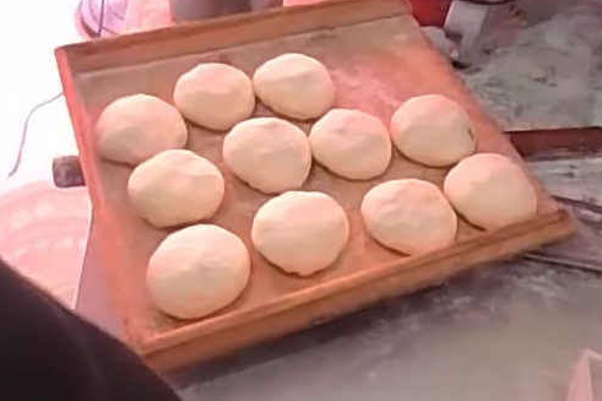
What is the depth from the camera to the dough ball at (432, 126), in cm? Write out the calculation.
Edges: (389, 131), (473, 131)
Real size across the line of sight ≈ 8.0 cm
Apparent size = 473 - 389 = 84 px
Focal length ≈ 740 px
Distance = focal length × real size / apparent size = 740 × 8.0 / 84 = 70.5 cm
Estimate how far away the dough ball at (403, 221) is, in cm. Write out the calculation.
Edges: (362, 216), (457, 216)
Real size across the line of sight ≈ 8.2 cm
Apparent size = 457 - 362 = 95 px
Distance = focal length × real size / apparent size = 740 × 8.2 / 95 = 63.9 cm
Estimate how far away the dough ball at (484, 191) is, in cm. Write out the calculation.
Edges: (443, 191), (535, 191)
Real size across the line of sight ≈ 8.1 cm
Apparent size = 535 - 443 = 92 px
Distance = focal length × real size / apparent size = 740 × 8.1 / 92 = 65.2 cm
